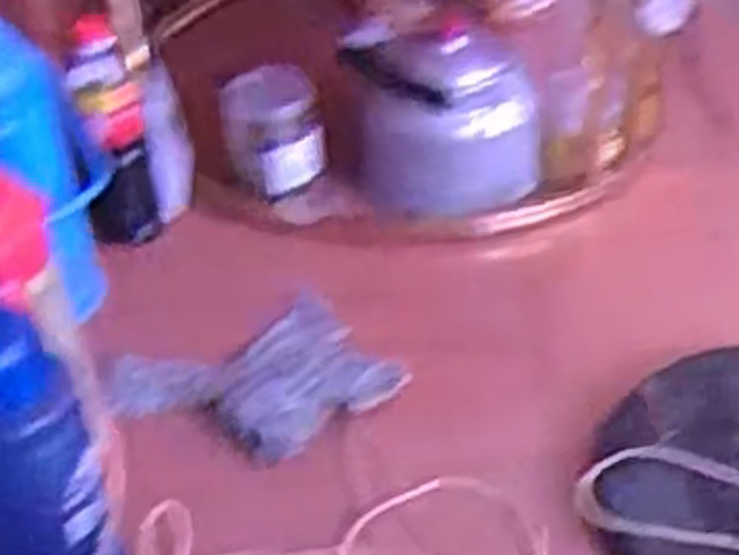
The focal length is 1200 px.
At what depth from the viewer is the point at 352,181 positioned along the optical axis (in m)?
1.388

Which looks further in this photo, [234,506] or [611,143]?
[611,143]

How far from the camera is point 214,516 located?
107.8cm

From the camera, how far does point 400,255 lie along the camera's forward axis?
4.456 ft

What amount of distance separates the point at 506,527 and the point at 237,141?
54.7 cm

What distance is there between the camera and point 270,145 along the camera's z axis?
4.404 feet

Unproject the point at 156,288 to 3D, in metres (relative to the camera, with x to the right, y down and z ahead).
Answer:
(-0.244, 0.013, 1.419)

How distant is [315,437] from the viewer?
113.9cm

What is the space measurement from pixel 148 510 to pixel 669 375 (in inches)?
19.89

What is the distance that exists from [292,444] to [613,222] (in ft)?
1.548

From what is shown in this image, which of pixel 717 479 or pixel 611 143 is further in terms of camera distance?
pixel 611 143

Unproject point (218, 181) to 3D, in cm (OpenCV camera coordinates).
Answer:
(-17.0, -11.0, 139.1)

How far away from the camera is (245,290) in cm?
140.5

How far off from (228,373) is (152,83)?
14.12 inches

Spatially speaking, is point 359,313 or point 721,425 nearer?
point 721,425

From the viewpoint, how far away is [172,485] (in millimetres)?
1099

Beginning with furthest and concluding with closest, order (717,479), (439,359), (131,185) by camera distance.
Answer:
(131,185)
(439,359)
(717,479)

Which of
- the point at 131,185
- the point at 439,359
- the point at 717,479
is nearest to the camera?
the point at 717,479

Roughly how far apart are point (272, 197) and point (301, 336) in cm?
23.5

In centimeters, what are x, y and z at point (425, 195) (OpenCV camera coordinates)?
(6.7, -9.7, 142.1)

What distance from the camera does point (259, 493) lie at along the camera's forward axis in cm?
109.5

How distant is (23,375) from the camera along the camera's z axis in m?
0.873

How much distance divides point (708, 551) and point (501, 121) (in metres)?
0.532
